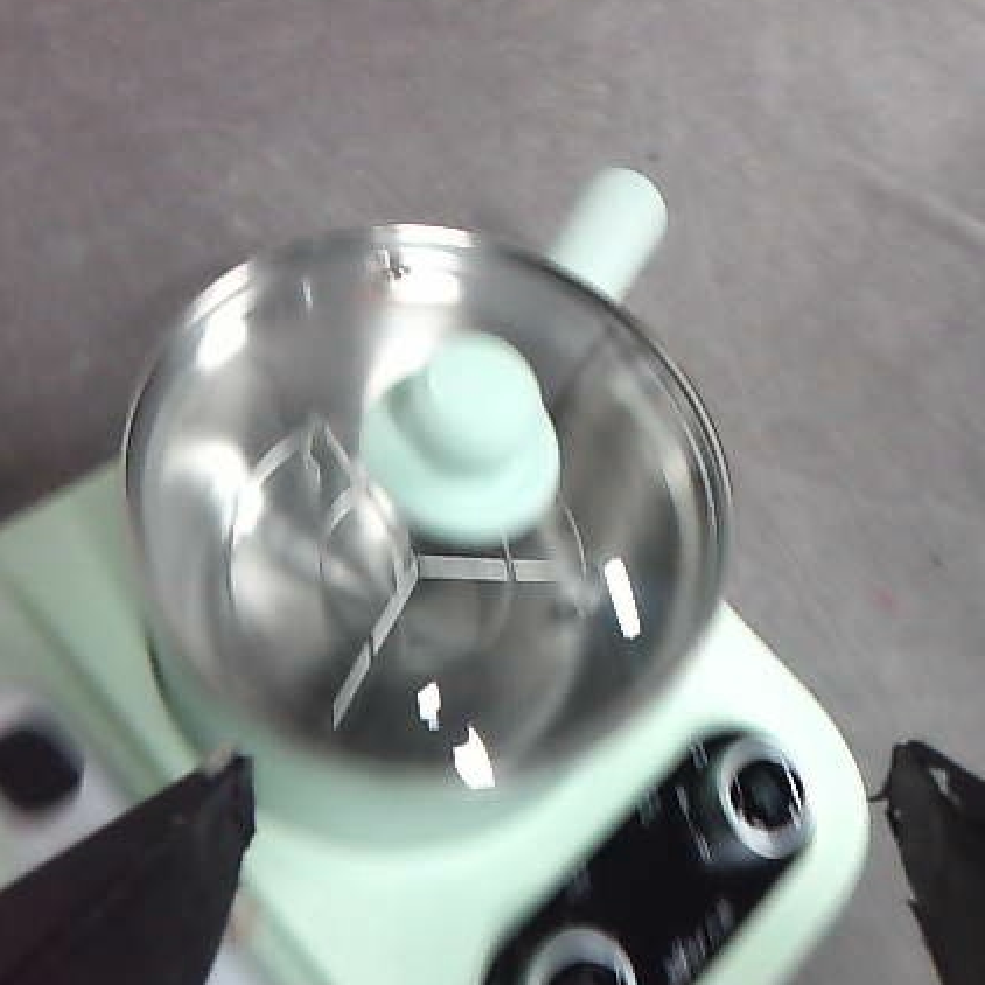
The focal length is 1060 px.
1. width of the lid at (428,514)?
Options: 82 millimeters | 43 millimeters
43 millimeters
2. the depth at the lid at (428,514)?
Options: 27 millimeters | 249 millimeters | 57 millimeters | 119 millimeters
249 millimeters
